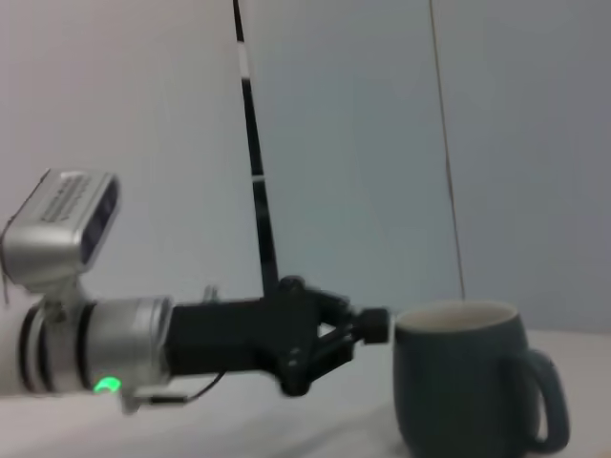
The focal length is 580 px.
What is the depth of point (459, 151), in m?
0.712
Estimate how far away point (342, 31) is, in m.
0.835
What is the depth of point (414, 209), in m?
0.777
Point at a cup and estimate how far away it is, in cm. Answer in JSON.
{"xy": [470, 379], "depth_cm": 34.4}
